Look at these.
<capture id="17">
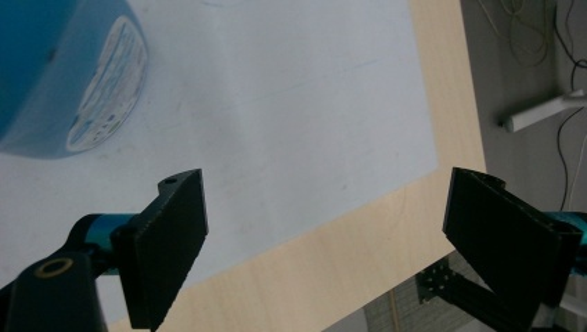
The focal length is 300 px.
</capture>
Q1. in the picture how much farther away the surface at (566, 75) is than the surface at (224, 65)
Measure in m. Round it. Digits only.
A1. 1.44

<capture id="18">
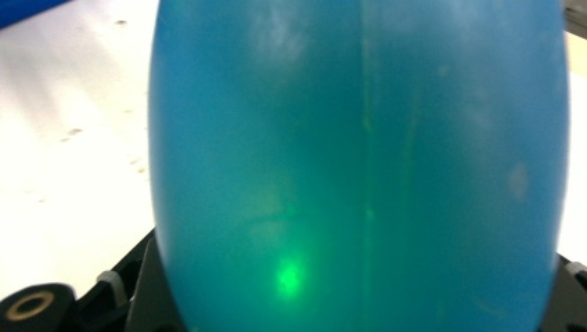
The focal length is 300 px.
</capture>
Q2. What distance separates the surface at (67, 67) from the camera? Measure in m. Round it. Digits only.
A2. 0.28

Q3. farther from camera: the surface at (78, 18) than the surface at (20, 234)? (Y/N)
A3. Y.

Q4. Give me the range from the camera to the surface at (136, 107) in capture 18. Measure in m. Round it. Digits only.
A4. 0.25

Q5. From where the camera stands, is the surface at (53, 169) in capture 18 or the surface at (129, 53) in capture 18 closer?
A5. surface at (53, 169) in capture 18

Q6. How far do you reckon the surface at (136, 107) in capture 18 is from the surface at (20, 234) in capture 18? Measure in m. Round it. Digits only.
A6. 0.12

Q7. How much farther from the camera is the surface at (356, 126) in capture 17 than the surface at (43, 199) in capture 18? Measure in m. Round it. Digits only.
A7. 0.07

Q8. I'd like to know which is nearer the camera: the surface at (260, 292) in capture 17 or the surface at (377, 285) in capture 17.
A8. surface at (260, 292) in capture 17

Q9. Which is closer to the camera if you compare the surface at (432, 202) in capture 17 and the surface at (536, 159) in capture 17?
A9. surface at (432, 202) in capture 17

